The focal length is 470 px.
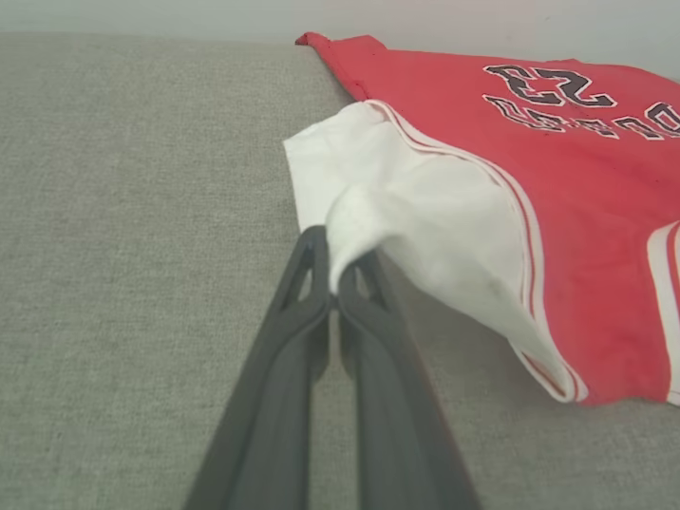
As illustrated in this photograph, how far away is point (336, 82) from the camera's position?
1.079 ft

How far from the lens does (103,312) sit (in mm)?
197

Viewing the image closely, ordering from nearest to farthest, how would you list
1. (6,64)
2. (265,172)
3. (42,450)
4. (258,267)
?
1. (42,450)
2. (258,267)
3. (265,172)
4. (6,64)

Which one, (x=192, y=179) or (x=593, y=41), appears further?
(x=593, y=41)

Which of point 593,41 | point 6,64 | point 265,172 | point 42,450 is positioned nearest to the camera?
point 42,450

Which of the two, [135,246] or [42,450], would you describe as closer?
[42,450]

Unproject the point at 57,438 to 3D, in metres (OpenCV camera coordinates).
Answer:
(-0.099, 0.064, 0.169)

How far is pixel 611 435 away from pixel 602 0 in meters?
0.552

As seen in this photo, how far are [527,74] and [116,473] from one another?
37.8 cm

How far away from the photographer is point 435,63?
356 millimetres

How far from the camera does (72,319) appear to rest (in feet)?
0.635

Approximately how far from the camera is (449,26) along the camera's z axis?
21.16 inches

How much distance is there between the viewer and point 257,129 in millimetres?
280

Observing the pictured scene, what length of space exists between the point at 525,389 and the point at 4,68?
1.221ft

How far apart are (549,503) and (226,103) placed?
270 mm

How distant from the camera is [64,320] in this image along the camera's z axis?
0.193 m

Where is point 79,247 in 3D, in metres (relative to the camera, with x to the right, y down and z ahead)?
(-0.120, -0.004, 0.214)

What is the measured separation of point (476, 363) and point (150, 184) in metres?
0.182

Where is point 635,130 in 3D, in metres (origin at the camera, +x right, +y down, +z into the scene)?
(0.205, -0.086, 0.307)

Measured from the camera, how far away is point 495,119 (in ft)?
0.978

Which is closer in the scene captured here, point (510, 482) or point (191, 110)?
point (510, 482)

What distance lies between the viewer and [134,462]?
0.549 ft

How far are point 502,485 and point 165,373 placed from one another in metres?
0.133
